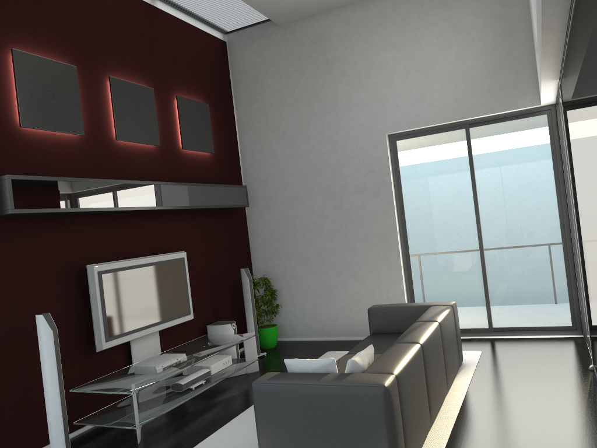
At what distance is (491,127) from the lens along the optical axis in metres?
6.35

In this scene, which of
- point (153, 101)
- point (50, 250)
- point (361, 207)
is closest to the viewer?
point (50, 250)

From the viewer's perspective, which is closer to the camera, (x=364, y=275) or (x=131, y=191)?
(x=131, y=191)

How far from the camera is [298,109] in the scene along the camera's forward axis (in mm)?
7294

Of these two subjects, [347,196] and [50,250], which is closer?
[50,250]

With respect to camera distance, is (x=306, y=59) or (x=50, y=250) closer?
(x=50, y=250)

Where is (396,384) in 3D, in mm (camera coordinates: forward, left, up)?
(3125, -590, -967)

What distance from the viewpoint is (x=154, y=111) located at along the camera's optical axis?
19.7 ft

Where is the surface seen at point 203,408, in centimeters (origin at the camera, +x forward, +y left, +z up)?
(497, 91, -177)

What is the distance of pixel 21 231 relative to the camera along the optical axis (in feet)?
14.4

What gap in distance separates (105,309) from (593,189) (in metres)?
4.11

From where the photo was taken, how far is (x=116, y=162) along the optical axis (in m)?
5.46

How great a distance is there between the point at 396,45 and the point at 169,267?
157 inches

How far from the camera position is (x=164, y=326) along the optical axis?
18.3 feet

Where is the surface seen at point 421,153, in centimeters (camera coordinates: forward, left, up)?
(669, -159, 92)

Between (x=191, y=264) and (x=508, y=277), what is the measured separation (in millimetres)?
3907

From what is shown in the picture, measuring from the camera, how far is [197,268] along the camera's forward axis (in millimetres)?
6513

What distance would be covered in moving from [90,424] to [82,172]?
2323 mm

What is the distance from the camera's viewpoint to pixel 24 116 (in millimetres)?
4460

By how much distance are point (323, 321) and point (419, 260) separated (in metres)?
1.61

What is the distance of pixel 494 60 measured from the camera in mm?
6175

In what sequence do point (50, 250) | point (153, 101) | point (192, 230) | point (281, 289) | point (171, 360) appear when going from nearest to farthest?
point (50, 250) → point (171, 360) → point (153, 101) → point (192, 230) → point (281, 289)

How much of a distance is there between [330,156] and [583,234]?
3.64m
